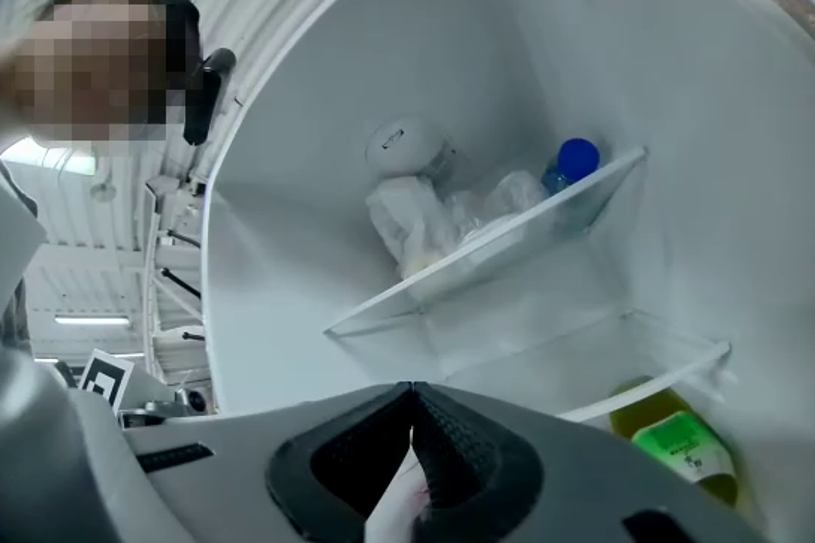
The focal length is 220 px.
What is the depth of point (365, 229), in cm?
45.7
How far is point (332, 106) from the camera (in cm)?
22.5
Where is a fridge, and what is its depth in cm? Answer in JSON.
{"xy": [588, 304], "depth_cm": 35.5}
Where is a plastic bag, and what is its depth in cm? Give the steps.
Location: (411, 222)
Edge pixels: (381, 237), (442, 204)
Apparent size = √((442 - 381)² + (237 - 204)²) = 69 px
Actual size ≈ 11.4 cm
Distance = focal length · actual size / apparent size = 220 · 11.4 / 69 = 36.3 cm
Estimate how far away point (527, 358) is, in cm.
40.5
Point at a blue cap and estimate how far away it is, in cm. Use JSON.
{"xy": [579, 157], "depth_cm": 18.1}
